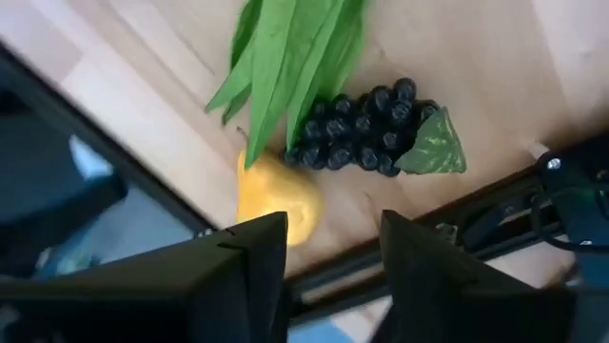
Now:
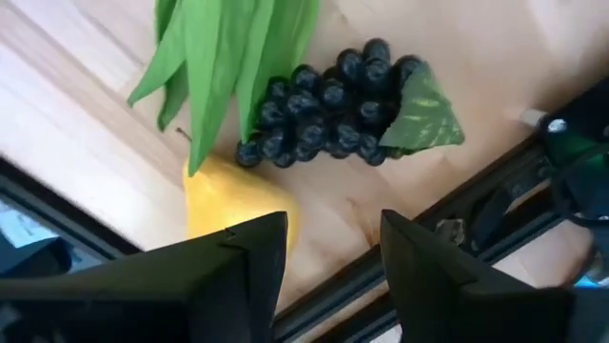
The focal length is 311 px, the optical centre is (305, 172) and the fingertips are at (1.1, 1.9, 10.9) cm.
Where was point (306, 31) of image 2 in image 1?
[349, 64]
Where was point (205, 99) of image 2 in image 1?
[264, 118]
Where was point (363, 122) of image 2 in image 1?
[384, 148]
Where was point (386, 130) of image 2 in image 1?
[401, 156]
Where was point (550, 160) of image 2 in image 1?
[544, 189]
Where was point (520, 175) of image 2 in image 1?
[514, 198]
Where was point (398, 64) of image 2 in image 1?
[419, 106]
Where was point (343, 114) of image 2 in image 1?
[370, 136]
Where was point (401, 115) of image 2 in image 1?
[414, 148]
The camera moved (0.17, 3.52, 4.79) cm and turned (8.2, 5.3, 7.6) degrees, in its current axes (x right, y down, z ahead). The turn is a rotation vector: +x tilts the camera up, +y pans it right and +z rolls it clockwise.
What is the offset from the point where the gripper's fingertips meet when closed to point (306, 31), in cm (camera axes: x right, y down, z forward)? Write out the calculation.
Same point in image 1: (349, 64)
Lens distortion: small
Corrected for the turn = (349, 64) rotated by (-8.2, -5.3, -7.6) degrees = (308, 110)
Shift in y = 110 - 31 = 79 px
Pixels from centre = 110 - 172 = -62 px
Depth = (focal length * move down - pixels from centre * move ahead) / shift = (311 * 3.52 - (-62) * 4.79) / 79 = (1094.72 - (-296.98)) / 79 = 1391.7 / 79 = 17.6 cm
Right of the camera = (x - centre x) * depth / focal length = (306 - 305) * 17.6 / 311 = 0.1 cm
Down from the camera = (y - centre y) * depth / focal length = (31 - 172) * 17.6 / 311 = -8.0 cm
Offset = (right, down, depth) - fingertips = (0.1, -8.0, 17.6) - (1.1, 1.9, 10.9) = (-1.0, -9.9, 6.7) cm
Between the fingers? no
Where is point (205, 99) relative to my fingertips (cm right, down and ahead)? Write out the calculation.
Same point in image 1: (264, 118)
Lens distortion: small
Corrected for the turn = (264, 118) rotated by (-8.2, -5.3, -7.6) degrees = (231, 170)
Shift in y = 170 - 99 = 71 px
Pixels from centre = 170 - 172 = -2 px
Depth = (focal length * move down - pixels from centre * move ahead) / shift = (311 * 3.52 - (-2) * 4.79) / 71 = (1094.72 - (-9.58)) / 71 = 1104.3 / 71 = 15.6 cm
Right of the camera = (x - centre x) * depth / focal length = (205 - 305) * 15.6 / 311 = -5.0 cm
Down from the camera = (y - centre y) * depth / focal length = (99 - 172) * 15.6 / 311 = -3.7 cm
Offset = (right, down, depth) - fingertips = (-5.0, -3.7, 15.6) - (1.1, 1.9, 10.9) = (-6.1, -5.6, 4.7) cm
Between the fingers? no
